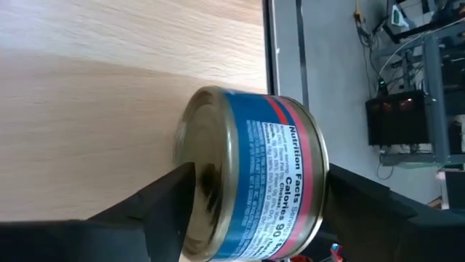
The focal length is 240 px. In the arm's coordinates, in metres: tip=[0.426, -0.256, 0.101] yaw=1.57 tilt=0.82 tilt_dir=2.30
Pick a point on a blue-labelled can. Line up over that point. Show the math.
Blue-labelled can: pixel (269, 175)
Going straight down, the gripper lands at: (258, 172)
Gap right in the picture ≈ -0.015 m, after correcting for the viewing angle (in raw pixels, the point is right of the landing spot)
Gap up in the picture ≈ -0.001 m
Picture right, in the arm's axes = (cos(yaw), sin(yaw)) = (cos(1.57), sin(1.57)) = (0.001, 1.000)
Picture up, in the arm's axes = (-sin(yaw), cos(yaw)) = (-1.000, 0.001)
Move = gap right × picture right + gap up × picture up = -0.015 × (0.001, 1.000) + (-0.001) × (-1.000, 0.001) = (0.001, -0.015) m
New position = tip + move = (0.426, -0.256) + (0.001, -0.015) = (0.427, -0.271) m
Distance to move = √(0.001² + (-0.015)²) = 0.015 m
Lined up before the move (within 0.02 m)? 0.015 < 0.02, so yes
